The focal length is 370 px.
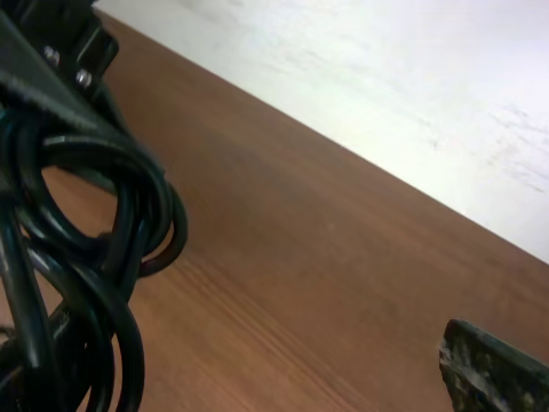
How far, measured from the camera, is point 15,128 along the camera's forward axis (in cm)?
12.5

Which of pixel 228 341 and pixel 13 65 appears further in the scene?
pixel 228 341

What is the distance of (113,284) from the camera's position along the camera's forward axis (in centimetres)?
10.9

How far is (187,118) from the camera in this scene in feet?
2.385

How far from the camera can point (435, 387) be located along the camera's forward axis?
0.464m

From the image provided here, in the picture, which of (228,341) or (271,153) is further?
(271,153)

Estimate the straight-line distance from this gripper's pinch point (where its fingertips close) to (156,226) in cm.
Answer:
5.9

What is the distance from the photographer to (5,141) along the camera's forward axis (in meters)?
0.119

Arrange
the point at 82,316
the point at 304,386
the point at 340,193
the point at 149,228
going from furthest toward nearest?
1. the point at 340,193
2. the point at 304,386
3. the point at 149,228
4. the point at 82,316

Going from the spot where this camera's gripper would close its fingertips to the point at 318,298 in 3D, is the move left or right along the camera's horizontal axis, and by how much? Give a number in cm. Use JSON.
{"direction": "right", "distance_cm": 6.3}

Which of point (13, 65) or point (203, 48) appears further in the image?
point (203, 48)

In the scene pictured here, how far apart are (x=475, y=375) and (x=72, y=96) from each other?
0.156 metres

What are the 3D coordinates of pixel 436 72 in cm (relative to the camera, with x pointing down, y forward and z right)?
(-20.5, 57.3, 24.9)

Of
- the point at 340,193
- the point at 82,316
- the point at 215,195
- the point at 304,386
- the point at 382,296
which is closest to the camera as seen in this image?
the point at 82,316

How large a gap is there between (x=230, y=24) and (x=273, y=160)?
0.302m

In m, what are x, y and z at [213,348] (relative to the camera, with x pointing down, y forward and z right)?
(0.172, 0.448, -0.074)

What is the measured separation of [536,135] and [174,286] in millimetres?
557

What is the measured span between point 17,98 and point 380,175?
25.67 inches

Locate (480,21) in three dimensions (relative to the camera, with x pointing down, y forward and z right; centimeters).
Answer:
(-25.1, 50.5, 28.0)

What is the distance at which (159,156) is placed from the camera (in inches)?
25.35

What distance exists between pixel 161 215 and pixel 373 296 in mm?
460

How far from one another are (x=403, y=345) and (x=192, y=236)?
1.073 ft

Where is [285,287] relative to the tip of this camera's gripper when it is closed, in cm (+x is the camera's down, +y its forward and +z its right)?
(8.0, 42.5, 1.7)

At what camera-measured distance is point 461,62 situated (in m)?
0.545

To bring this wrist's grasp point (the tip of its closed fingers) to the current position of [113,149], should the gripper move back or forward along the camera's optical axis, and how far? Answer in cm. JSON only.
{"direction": "forward", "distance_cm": 4.0}

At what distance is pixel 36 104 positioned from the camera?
0.440 feet

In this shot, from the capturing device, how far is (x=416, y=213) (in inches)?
26.07
